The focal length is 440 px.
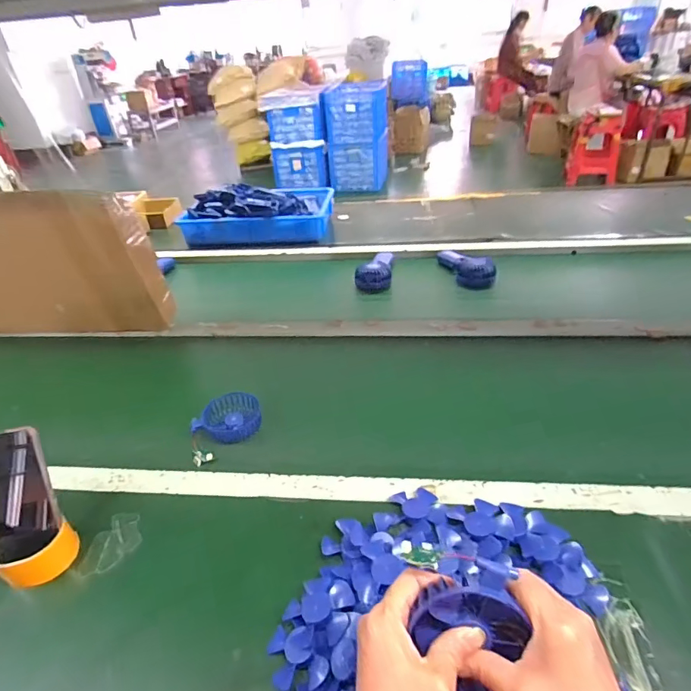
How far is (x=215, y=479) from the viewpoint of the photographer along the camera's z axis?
59.4 cm

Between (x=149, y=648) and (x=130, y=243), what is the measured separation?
0.599 metres

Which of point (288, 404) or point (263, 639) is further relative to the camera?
point (288, 404)

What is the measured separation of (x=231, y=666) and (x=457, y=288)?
84.6 cm

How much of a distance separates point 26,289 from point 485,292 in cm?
95.1

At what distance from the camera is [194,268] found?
1.470 meters

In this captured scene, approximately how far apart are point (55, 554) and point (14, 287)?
582mm

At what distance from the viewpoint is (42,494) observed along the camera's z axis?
490 millimetres

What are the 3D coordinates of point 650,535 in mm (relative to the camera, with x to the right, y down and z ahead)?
(334, 209, 486)

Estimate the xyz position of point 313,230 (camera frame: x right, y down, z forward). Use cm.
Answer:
(-8.9, -31.4, 121.3)

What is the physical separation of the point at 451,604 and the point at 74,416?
73.3cm

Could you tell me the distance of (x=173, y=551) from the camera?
0.515 meters

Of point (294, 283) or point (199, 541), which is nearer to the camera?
point (199, 541)

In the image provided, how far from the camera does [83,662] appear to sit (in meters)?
0.426

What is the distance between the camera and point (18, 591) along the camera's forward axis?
48.6 centimetres

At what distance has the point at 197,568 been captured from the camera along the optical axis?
1.637 feet

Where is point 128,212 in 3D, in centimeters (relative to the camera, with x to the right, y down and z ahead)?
(-36.6, -22.4, 74.3)

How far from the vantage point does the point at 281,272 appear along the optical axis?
4.640ft

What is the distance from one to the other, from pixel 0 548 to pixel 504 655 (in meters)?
0.526

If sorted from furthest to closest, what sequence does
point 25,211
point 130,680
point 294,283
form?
point 294,283
point 25,211
point 130,680

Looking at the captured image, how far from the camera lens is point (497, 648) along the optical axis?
1.006 feet

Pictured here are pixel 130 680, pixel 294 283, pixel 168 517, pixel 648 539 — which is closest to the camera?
pixel 130 680

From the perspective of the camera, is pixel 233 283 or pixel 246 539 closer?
pixel 246 539
